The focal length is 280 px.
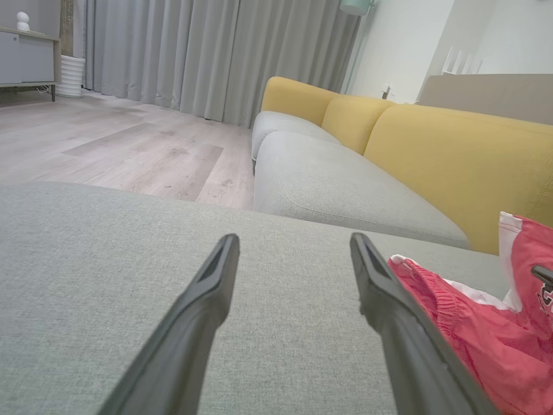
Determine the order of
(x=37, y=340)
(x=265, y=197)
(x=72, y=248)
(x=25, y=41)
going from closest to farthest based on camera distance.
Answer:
1. (x=37, y=340)
2. (x=72, y=248)
3. (x=265, y=197)
4. (x=25, y=41)

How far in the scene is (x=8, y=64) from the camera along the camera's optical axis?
1.863 meters

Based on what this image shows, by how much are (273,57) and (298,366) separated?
365.6 centimetres

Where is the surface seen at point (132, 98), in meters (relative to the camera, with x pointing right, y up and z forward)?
(-1.687, 1.278, 3.412)

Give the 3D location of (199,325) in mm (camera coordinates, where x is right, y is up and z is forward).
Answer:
(-19, -30, 70)

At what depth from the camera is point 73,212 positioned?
338mm

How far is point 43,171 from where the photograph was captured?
48.40 inches

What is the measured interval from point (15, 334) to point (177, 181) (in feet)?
4.411

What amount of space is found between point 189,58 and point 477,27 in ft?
9.236

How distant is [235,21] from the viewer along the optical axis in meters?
3.172

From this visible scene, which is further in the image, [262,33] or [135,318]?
[262,33]

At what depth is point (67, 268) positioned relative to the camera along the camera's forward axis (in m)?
0.246

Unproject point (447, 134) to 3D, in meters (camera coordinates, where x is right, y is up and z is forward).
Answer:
(0.620, 0.265, 0.990)

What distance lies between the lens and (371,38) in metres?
2.793

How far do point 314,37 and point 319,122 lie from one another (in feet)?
4.164

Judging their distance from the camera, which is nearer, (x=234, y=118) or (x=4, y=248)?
(x=4, y=248)

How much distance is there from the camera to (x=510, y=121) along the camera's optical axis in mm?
813

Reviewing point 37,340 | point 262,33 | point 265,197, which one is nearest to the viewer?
point 37,340

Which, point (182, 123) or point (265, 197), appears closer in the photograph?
point (265, 197)

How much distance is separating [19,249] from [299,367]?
0.881 feet

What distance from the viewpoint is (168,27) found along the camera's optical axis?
10.383 feet

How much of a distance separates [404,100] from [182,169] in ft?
5.044

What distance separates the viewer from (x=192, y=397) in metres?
0.061
